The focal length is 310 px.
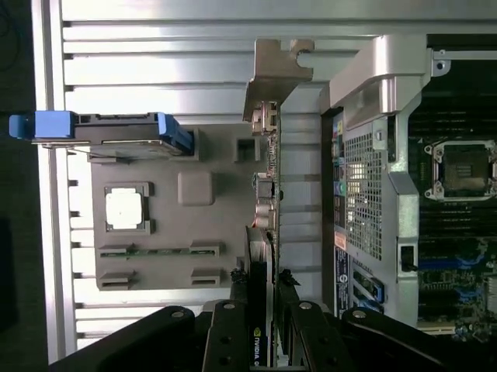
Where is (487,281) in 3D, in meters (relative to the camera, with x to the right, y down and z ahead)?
(0.306, 0.117, 0.386)

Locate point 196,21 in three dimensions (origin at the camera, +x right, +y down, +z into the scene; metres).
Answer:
(-0.066, -0.214, 0.385)

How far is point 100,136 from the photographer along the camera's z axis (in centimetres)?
23.4

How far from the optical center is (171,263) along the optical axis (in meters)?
0.389

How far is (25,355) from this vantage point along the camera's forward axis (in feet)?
4.360

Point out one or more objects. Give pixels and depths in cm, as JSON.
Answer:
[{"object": "gpu", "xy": [263, 209], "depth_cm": 15.4}]

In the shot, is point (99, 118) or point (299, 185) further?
point (299, 185)

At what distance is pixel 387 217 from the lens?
244mm

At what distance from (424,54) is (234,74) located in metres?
0.226

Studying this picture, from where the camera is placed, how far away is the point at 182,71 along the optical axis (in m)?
0.387

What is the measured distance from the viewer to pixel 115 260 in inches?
15.20

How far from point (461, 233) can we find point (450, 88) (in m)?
0.179

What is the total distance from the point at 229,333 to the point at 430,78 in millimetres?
236

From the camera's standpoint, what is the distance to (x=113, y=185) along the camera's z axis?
376 millimetres

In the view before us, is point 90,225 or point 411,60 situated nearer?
point 411,60

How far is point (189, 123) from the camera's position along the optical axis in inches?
15.34

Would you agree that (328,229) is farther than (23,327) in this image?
No

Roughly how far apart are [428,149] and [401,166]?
0.566ft
